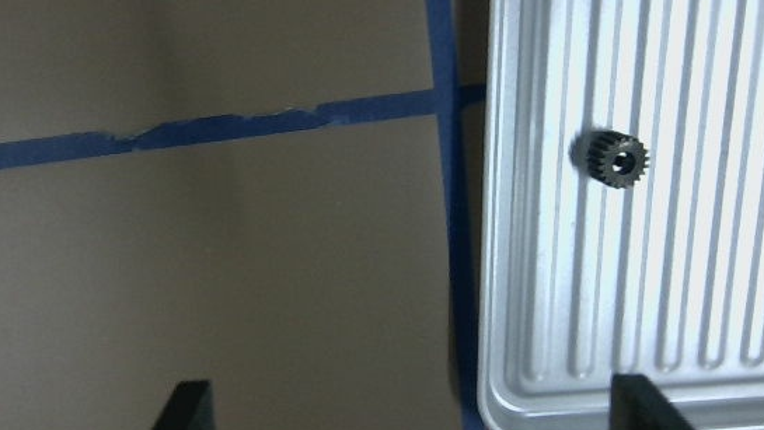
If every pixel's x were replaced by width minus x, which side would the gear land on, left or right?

Left

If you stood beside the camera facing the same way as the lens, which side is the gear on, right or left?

Right

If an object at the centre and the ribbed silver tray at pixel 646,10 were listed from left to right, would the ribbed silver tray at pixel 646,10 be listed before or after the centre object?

After

